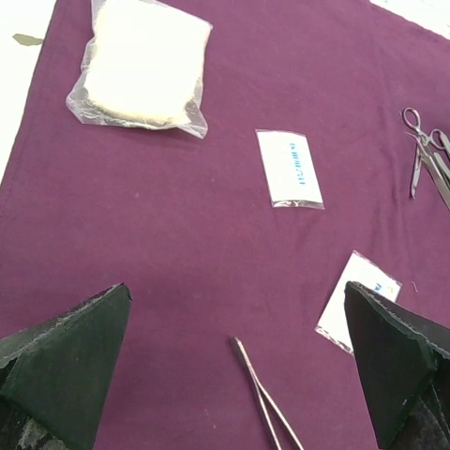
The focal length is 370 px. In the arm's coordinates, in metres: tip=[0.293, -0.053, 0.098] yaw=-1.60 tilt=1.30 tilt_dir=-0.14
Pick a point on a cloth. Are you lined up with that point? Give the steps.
Cloth: pixel (167, 213)
Spot straight below the gripper: (187, 324)
Offset right in the picture ≈ -0.019 m
Offset up in the picture ≈ 0.070 m
Picture right, in the arm's axes = (cos(yaw), sin(yaw)) = (cos(-1.60), sin(-1.60)) = (-0.029, -1.000)
Picture up, in the arm's axes = (-sin(yaw), cos(yaw)) = (1.000, -0.029)
Move = offset right · picture right + offset up · picture up = -0.019 · (-0.029, -1.000) + 0.070 · (1.000, -0.029) = (0.071, 0.017) m
New position = tip + move = (0.293, -0.053) + (0.071, 0.017) = (0.364, -0.036) m
Length of the move = √(0.071² + 0.017²) = 0.073 m
Lined up (within 0.02 m)? 0.073 ≥ 0.02, so no
